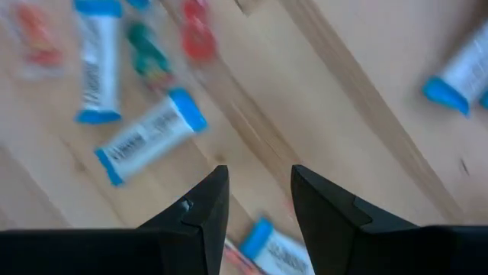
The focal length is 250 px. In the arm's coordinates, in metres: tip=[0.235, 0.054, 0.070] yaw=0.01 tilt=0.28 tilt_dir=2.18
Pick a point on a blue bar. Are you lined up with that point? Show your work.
Blue bar: pixel (149, 137)
Spot straight below the gripper: (274, 147)
Error right in the picture ≈ -0.093 m
Error up in the picture ≈ 0.007 m
Picture right, in the arm's axes = (cos(yaw), sin(yaw)) = (cos(0.01), sin(0.01)) = (1.000, 0.010)
Picture up, in the arm's axes = (-sin(yaw), cos(yaw)) = (-0.010, 1.000)
Move = error right × picture right + error up × picture up = -0.093 × (1.000, 0.010) + 0.007 × (-0.010, 1.000) = (-0.093, 0.006) m
Target = tip + move = (0.235, 0.054) + (-0.093, 0.006) = (0.142, 0.060) m
Length of the move = √((-0.093)² + 0.006²) = 0.093 m
Lined up (within 0.02 m)? 0.093 ≥ 0.02, so no
